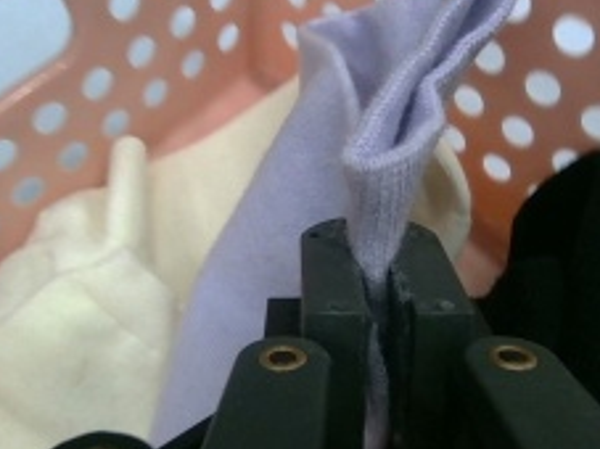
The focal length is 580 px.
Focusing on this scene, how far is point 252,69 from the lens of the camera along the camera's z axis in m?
0.191

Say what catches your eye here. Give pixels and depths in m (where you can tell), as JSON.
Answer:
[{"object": "pale yellow garment", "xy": [77, 320], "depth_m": 0.116}, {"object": "lilac sock", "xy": [395, 122]}]

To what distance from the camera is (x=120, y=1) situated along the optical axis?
14.1 centimetres

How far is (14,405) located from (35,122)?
0.223ft

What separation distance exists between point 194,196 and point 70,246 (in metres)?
0.038

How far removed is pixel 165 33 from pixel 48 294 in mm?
76

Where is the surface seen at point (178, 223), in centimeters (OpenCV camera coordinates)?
(-3.3, 0.0, 16.0)

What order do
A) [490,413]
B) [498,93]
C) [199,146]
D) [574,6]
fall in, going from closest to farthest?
[490,413] → [574,6] → [498,93] → [199,146]

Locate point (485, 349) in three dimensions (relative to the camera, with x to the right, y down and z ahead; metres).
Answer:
(0.023, 0.016, 0.071)

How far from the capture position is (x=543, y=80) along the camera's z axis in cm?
12.8

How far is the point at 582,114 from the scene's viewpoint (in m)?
0.127

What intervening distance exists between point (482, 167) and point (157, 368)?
100mm

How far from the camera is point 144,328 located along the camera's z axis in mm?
119

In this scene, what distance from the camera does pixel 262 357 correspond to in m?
0.071

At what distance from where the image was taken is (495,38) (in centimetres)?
13.0

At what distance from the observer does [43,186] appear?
0.152 m

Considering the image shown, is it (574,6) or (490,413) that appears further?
(574,6)

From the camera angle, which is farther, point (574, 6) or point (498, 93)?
point (498, 93)
